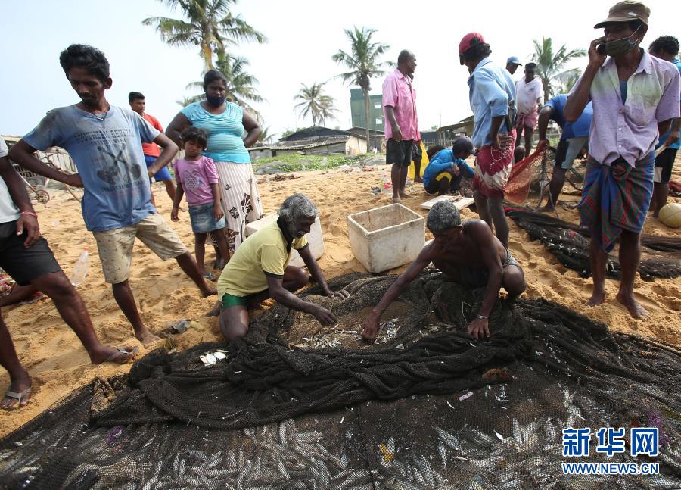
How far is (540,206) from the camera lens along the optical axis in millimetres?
5273

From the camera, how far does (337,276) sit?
149 inches

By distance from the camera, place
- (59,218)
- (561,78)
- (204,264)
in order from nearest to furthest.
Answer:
(204,264)
(59,218)
(561,78)

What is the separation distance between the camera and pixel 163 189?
11617 mm

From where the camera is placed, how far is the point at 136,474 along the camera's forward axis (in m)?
1.83

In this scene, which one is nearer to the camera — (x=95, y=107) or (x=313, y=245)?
(x=95, y=107)

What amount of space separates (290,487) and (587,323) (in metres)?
2.22

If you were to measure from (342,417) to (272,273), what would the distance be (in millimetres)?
1096

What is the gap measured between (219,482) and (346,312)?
1561mm

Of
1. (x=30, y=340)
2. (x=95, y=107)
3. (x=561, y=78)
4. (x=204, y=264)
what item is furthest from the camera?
(x=561, y=78)

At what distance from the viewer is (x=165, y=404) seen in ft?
7.10

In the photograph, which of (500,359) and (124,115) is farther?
(124,115)

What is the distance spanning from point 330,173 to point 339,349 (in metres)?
10.3

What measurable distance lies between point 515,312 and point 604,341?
22.7 inches

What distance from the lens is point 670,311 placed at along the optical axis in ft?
9.04

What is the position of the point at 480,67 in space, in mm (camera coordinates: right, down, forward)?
(1301, -1658, 3248)

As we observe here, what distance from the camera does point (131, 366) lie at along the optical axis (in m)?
2.63

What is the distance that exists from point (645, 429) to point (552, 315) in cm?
93

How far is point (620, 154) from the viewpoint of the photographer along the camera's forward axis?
2512 millimetres

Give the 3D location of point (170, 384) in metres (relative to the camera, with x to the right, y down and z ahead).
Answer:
(-1.11, 0.91, 2.29)

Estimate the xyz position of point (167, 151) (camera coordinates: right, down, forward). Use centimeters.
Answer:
(-153, -83, 309)

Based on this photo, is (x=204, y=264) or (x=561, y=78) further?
(x=561, y=78)

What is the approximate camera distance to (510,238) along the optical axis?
429cm
